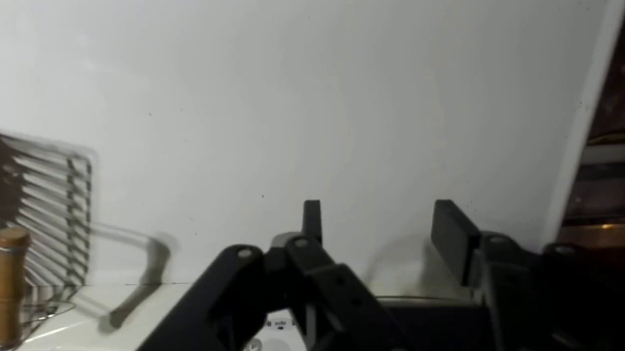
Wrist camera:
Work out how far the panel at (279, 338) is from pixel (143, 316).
The distance separating the panel at (279, 338) and pixel (143, 316) is roughly 16.0 centimeters.
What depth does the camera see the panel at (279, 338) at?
The camera's distance to the panel at (279, 338) comes out to 40.3 centimeters.
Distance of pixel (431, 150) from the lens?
Pixel (431, 150) is at a depth of 39.9 centimeters.
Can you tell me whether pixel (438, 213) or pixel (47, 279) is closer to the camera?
Comparing pixel (438, 213) with pixel (47, 279), the nearer to the camera is pixel (438, 213).
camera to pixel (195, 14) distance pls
The camera sees pixel (195, 14) at a depth of 34.0 centimeters.
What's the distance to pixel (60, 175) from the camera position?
The photo places pixel (60, 175) at a depth of 39.4 centimeters.
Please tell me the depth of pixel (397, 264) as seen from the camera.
Pixel (397, 264) is at a depth of 45.5 centimeters.
